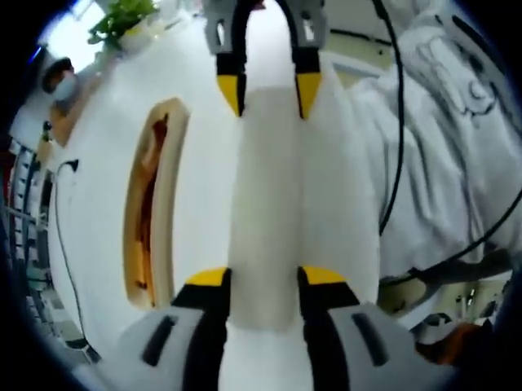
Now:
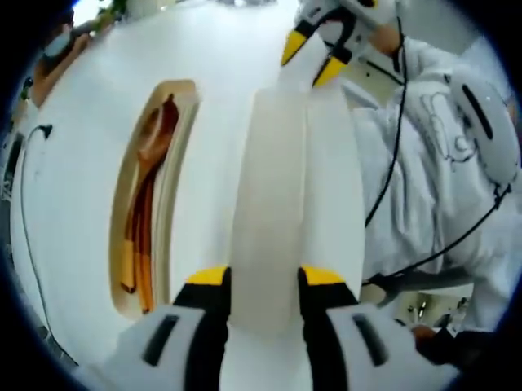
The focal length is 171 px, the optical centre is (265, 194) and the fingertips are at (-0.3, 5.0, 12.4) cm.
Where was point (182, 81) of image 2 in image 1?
[170, 99]
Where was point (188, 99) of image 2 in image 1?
[177, 114]
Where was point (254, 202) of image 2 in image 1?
[249, 207]
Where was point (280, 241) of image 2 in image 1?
[279, 242]
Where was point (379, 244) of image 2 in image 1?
[403, 234]
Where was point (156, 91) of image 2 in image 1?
[150, 114]
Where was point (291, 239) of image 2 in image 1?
[289, 239]
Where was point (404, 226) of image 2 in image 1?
[429, 209]
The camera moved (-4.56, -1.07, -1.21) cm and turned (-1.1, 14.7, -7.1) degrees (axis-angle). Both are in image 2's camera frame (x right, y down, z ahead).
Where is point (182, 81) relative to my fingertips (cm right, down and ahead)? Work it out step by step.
In image 1: (170, 99)
Lens distortion: significant, but it mostly cancels in the depth
Corrected for the turn = (170, 99) rotated by (1.1, -14.7, 7.1) degrees = (116, 59)
Shift in x = 116 - 182 = -66 px
Pixels from centre = 116 - 265 = -149 px
Depth = (focal length * move right - pixels from centre * move ahead) / shift = (171 * (-4.56) - (-149) * (-1.21)) / (-66) = (-779.76 - 180.29) / (-66) = -960.05 / (-66) = 14.5 cm
Right of the camera ≈ -9.4 cm
Down from the camera ≈ -12.9 cm
Offset = (right, down, depth) - fingertips = (-9.4, -12.9, 14.5) - (-0.3, 5.0, 12.4) = (-9.1, -17.9, 2.1) cm
Between the fingers? no
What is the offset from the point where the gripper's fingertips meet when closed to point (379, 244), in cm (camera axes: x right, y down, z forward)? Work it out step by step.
In image 1: (403, 234)
Lens distortion: significant, but it mostly cancels in the depth
Corrected for the turn = (403, 234) rotated by (1.1, -14.7, 7.1) degrees = (337, 237)
Shift in x = 337 - 379 = -42 px
Pixels from centre = 337 - 265 = 72 px
Depth = (focal length * move right - pixels from centre * move ahead) / shift = (171 * (-4.56) - 72 * (-1.21)) / (-42) = (-779.76 - (-87.12)) / (-42) = -692.64 / (-42) = 16.5 cm
Right of the camera ≈ 13.7 cm
Down from the camera ≈ 6.1 cm
Offset = (right, down, depth) - fingertips = (13.7, 6.1, 16.5) - (-0.3, 5.0, 12.4) = (14.0, 1.1, 4.1) cm
Between the fingers? no
